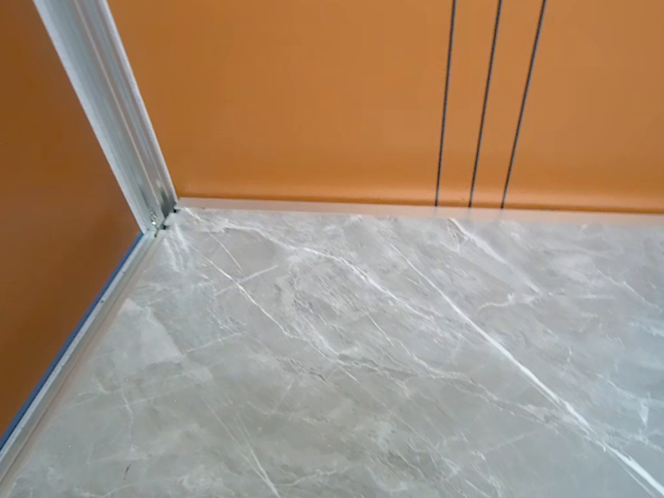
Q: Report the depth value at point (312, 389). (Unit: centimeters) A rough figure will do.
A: 34 cm
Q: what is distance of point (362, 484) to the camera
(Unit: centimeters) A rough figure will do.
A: 28 cm
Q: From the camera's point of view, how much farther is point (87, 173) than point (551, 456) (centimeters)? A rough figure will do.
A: 19 cm
